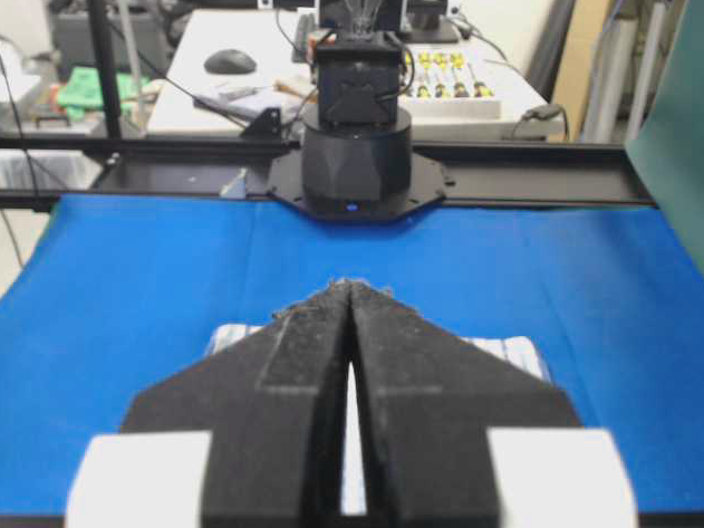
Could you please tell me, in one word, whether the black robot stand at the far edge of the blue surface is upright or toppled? Upright
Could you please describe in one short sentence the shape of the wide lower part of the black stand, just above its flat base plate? It is round, like a short cylinder.
depth from camera for the cluttered bench at (330,64) ~759 mm
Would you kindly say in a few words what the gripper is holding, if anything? Nothing that can be seen
Work out how far the towel at (514,351) is from the camera's viewpoint. ~615 mm
